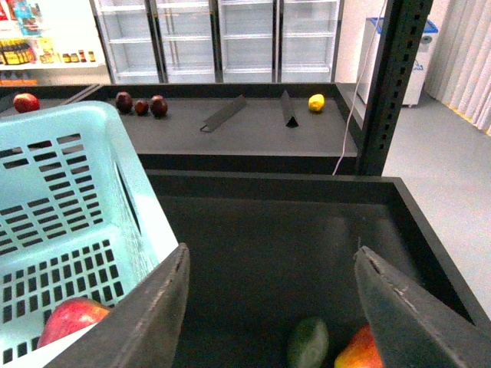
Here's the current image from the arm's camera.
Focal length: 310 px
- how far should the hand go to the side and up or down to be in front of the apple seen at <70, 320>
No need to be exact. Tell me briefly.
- Approximately 17 centimeters left and 18 centimeters down.
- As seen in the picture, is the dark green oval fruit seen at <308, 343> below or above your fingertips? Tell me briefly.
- The dark green oval fruit seen at <308, 343> appears below the fingertips in the picture.
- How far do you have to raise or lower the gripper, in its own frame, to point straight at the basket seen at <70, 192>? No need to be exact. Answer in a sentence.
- Go 14 centimeters down.
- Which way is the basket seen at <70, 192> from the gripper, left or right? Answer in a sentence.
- Pretty sure it's left.
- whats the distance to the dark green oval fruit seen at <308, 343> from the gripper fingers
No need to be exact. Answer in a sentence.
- That's about 40 centimeters.
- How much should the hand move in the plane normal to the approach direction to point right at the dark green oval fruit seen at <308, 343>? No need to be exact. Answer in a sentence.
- You'd move 8 centimeters right and 34 centimeters down.
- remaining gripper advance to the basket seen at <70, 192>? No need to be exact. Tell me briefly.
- 26 centimeters forward.
